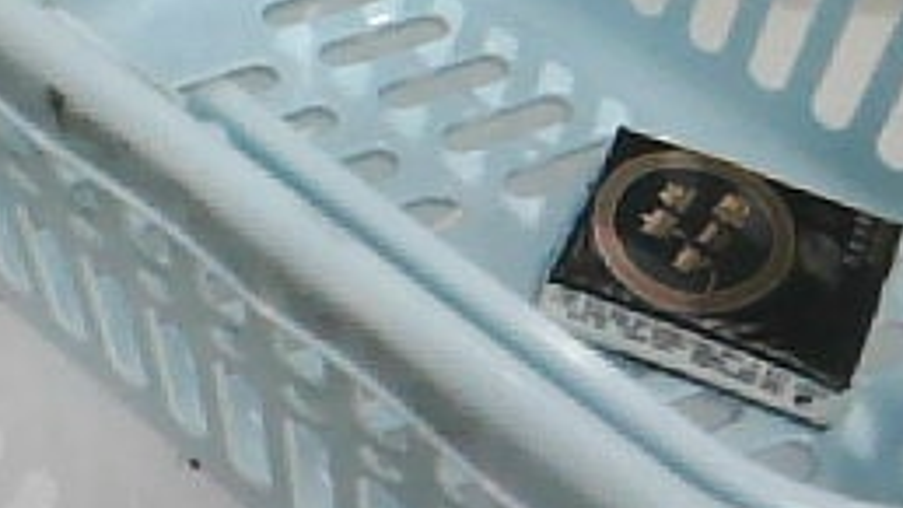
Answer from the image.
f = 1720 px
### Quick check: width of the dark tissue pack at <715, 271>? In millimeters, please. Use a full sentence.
The dark tissue pack at <715, 271> has a width of 71 millimeters.

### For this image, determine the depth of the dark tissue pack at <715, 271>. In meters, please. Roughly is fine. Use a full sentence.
The dark tissue pack at <715, 271> has a depth from the camera of 0.41 meters.

